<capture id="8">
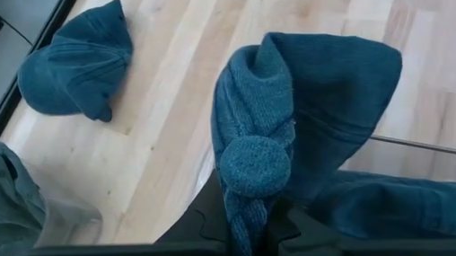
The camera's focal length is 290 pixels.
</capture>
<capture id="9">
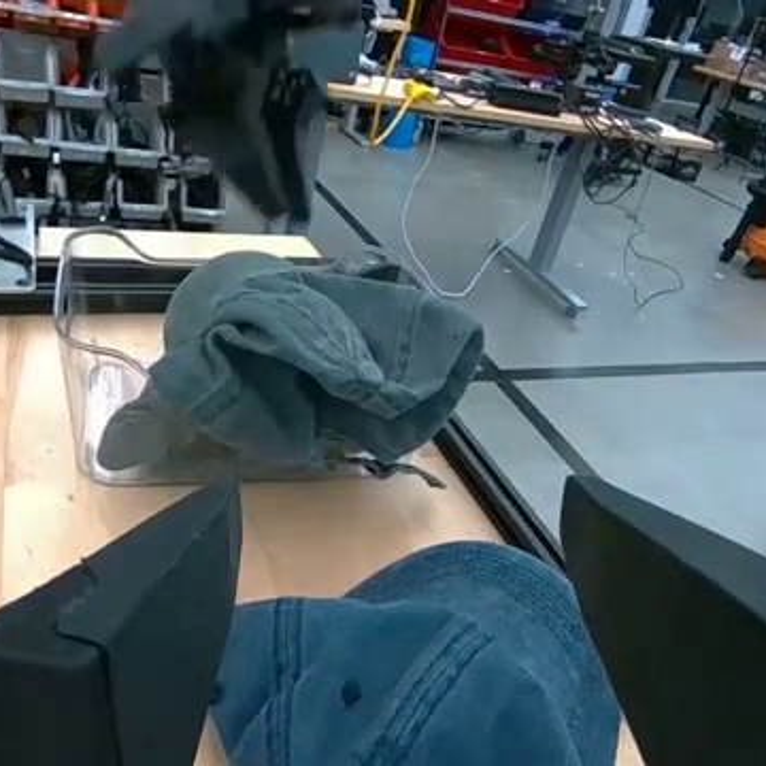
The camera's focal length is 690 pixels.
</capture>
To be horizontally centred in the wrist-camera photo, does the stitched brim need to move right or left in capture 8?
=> right
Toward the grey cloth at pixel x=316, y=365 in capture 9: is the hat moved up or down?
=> up
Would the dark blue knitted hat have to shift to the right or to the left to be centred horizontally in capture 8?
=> right
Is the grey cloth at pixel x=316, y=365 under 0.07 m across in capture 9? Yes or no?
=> no
